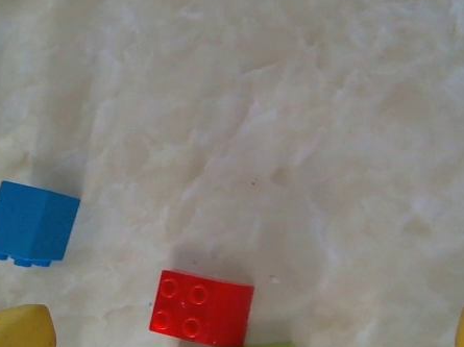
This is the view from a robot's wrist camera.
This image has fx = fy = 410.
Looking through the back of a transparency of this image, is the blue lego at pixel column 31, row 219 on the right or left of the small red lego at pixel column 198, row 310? right
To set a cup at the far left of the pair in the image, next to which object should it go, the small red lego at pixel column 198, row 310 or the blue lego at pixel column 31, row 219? the blue lego
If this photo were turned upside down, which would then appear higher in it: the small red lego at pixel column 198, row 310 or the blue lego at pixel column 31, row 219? the small red lego
